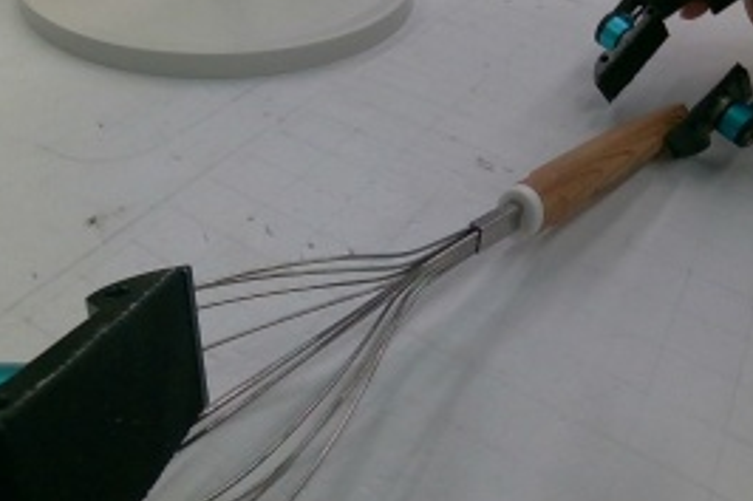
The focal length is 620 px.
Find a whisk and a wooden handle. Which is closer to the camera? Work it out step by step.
Whisk: at (290, 406), depth ≈ 16.9 cm
Wooden handle: at (581, 174), depth ≈ 22.9 cm
Compare the depths: 16.9 < 22.9
Closer: whisk
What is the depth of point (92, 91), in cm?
26.4
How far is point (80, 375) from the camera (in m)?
0.066
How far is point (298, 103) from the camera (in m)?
0.276
